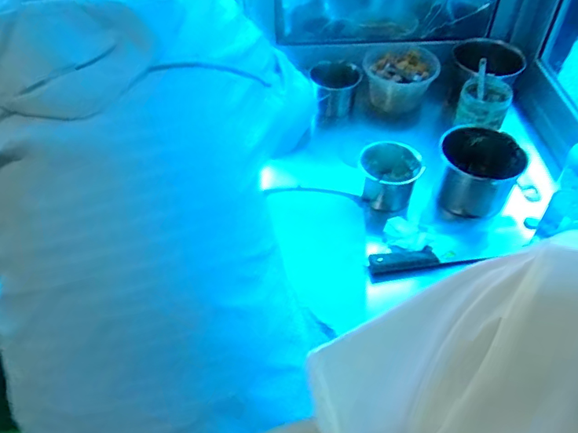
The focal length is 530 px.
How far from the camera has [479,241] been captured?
3.151ft

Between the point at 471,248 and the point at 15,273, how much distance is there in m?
0.75

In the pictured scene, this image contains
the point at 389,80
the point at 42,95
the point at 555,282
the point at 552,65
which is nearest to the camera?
the point at 555,282

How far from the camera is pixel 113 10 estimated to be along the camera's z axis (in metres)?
0.47

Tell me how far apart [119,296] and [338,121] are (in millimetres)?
811

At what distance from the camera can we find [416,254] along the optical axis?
89.9cm

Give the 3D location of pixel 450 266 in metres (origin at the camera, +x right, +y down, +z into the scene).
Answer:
(0.274, 0.085, 0.891)

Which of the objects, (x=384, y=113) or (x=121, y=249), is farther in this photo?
(x=384, y=113)

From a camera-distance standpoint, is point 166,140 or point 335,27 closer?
point 166,140

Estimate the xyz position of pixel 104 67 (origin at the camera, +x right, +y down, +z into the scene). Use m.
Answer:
(-0.160, -0.129, 0.453)

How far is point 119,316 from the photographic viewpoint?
466 millimetres

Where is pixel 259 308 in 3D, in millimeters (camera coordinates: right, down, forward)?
(-30, 93, 529)

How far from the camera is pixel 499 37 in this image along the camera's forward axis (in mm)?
1203

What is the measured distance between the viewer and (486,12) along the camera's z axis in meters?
1.14

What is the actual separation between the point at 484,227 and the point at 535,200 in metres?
0.12

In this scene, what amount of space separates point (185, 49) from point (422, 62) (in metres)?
0.81

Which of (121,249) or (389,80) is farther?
(389,80)

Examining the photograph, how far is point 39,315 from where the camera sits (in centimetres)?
47.6

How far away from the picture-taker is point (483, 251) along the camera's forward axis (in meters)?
0.95

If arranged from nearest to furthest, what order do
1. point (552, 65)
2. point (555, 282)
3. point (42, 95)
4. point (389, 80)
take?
point (555, 282) < point (42, 95) < point (389, 80) < point (552, 65)

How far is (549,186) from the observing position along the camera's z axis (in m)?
0.99

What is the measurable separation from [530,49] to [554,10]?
11.6 centimetres

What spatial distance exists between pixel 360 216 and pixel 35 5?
0.66 m
